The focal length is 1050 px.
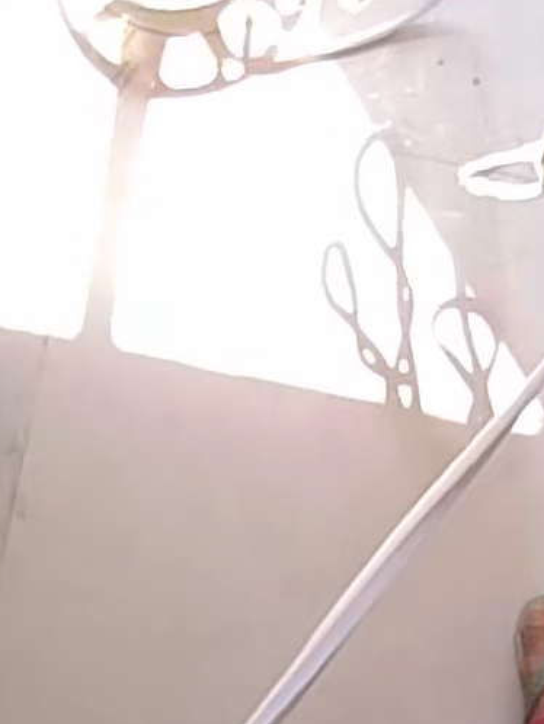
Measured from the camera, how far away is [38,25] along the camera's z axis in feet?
3.924

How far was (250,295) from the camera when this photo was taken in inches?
47.35

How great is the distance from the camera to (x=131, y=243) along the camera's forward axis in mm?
1204

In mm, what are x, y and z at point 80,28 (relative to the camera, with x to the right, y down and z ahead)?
(-218, -381, 1189)

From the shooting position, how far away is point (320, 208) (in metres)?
1.187

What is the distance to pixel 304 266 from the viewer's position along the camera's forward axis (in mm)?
1192

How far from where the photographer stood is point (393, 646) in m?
1.236

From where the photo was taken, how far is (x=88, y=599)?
121.6 centimetres

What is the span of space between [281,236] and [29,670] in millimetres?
585

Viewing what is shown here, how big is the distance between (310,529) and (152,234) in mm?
383

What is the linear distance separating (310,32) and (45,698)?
82.9cm

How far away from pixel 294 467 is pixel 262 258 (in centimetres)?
24.2

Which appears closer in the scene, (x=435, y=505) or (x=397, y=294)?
(x=435, y=505)

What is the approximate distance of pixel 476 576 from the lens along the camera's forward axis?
121.9 cm

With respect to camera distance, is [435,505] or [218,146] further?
[218,146]

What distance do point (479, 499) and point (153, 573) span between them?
1.260 ft

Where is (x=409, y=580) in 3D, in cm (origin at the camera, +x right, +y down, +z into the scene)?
(16.0, 25.5, 123.0)

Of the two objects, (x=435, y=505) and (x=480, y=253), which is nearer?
(x=435, y=505)

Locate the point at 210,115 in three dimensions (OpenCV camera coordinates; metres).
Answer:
(-0.071, -0.282, 1.196)

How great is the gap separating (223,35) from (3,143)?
0.282m

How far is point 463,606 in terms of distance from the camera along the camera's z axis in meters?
1.225
